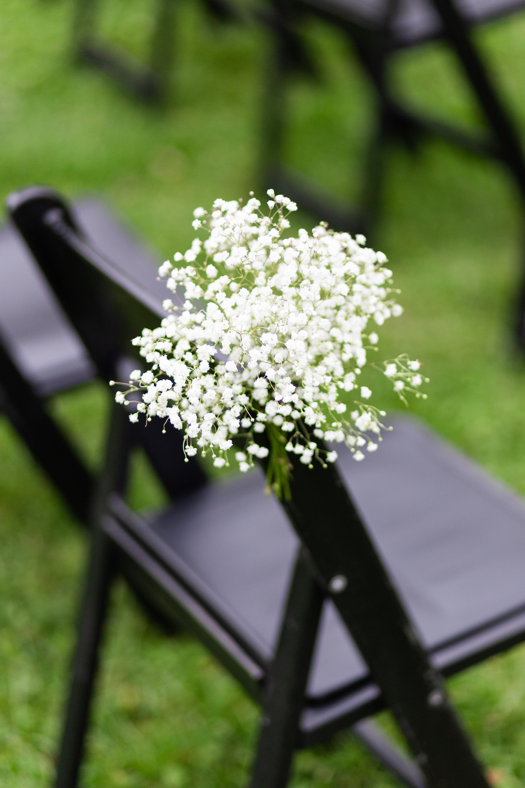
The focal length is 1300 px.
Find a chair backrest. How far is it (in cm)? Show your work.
Position in the image: (101, 310)
Opposite edges: (33, 186), (194, 487)
Size in pixels = √((194 - 33)² + (487 - 186)²) = 341 px
Real size ≈ 30.4 cm
Depth = focal length × real size / size in pixels = 1300 × 30.4 / 341 = 115.9 cm
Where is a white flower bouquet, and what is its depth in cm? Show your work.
Position in the image: (270, 340)
Opposite edges: (244, 471), (289, 201)
Size in pixels = √((289 - 244)² + (471 - 201)²) = 274 px
Real size ≈ 19.1 cm
Depth = focal length × real size / size in pixels = 1300 × 19.1 / 274 = 90.6 cm
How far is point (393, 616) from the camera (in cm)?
103.8
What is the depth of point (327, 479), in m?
0.959
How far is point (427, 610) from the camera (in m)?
1.182
